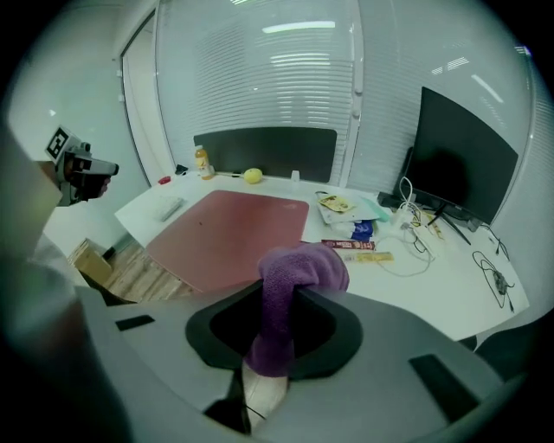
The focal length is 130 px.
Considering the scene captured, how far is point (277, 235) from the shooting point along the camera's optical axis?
34.8 cm

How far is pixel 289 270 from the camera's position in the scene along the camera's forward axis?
0.094m

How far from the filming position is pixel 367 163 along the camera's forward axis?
1.562ft

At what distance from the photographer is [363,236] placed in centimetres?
30.8

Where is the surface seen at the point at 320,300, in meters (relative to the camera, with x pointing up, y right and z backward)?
(-0.049, 0.026, -0.069)

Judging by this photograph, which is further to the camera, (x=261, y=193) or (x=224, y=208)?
(x=261, y=193)

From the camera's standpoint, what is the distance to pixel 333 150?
478 mm

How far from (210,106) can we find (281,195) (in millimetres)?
643

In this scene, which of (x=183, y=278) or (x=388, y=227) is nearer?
(x=183, y=278)

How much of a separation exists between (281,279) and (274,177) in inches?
24.20

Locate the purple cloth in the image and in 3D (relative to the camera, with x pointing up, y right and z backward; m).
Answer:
(291, 285), at (-0.049, 0.010, -0.091)

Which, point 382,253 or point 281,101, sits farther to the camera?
point 281,101

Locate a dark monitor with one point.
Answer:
(463,161)

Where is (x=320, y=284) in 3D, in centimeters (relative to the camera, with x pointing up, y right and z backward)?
(-5.3, 3.5, -9.8)

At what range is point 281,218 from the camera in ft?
1.331

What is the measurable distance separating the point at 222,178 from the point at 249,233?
1.612 ft

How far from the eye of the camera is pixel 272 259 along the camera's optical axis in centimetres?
10.2

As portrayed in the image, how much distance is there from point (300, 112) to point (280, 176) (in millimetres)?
312

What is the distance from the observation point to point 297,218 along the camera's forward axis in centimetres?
40.4
